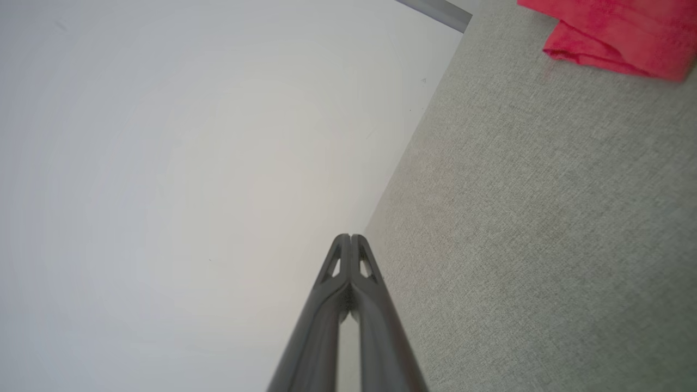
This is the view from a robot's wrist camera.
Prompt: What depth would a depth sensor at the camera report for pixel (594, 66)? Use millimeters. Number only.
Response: 151

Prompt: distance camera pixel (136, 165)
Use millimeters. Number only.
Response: 598

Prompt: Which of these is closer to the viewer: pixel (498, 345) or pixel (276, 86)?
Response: pixel (498, 345)

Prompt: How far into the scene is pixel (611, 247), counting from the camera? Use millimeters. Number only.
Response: 123

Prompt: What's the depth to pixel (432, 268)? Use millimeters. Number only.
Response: 245

